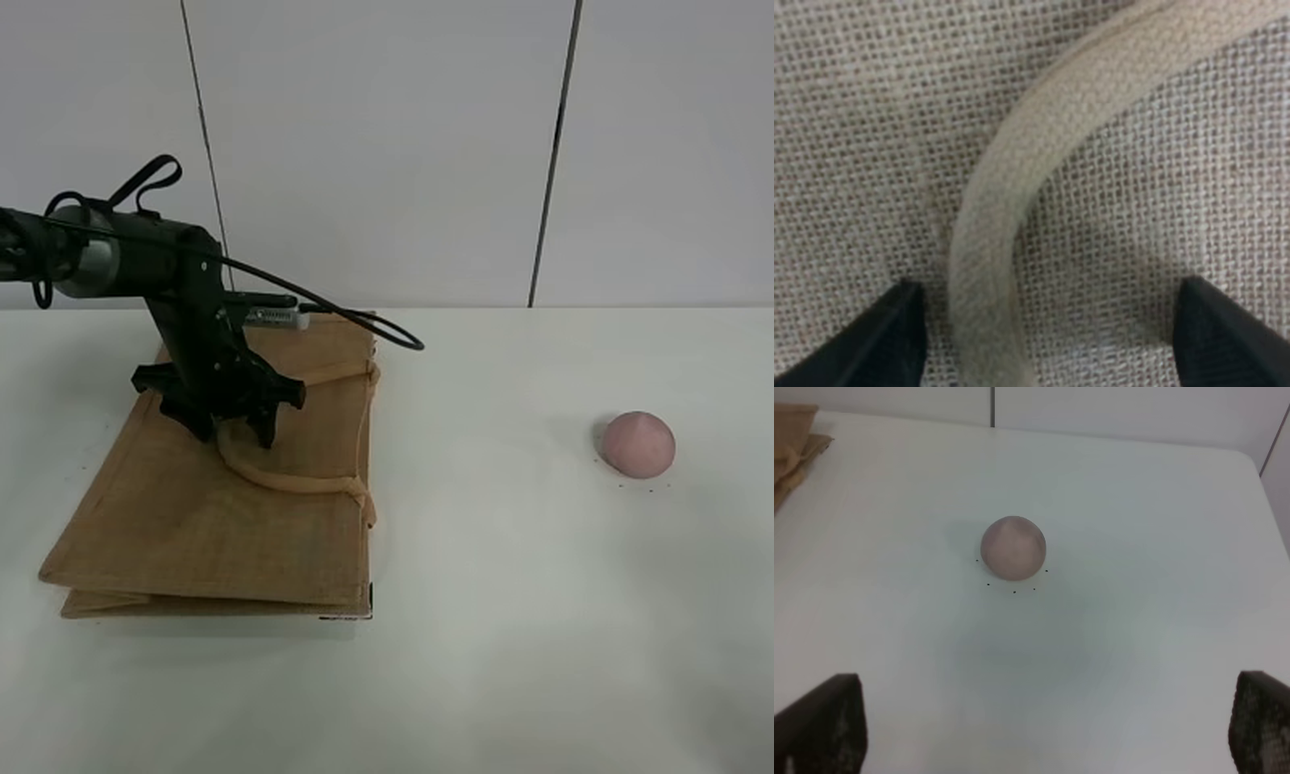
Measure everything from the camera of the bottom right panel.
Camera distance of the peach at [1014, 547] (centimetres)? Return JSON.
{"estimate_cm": 47.5}
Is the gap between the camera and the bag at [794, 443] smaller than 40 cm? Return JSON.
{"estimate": false}
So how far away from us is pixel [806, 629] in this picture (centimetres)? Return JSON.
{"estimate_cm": 46.5}
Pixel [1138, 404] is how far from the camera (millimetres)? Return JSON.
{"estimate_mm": 700}
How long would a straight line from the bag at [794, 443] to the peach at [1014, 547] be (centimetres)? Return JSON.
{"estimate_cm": 33.9}
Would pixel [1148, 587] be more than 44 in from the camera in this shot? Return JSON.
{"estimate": false}
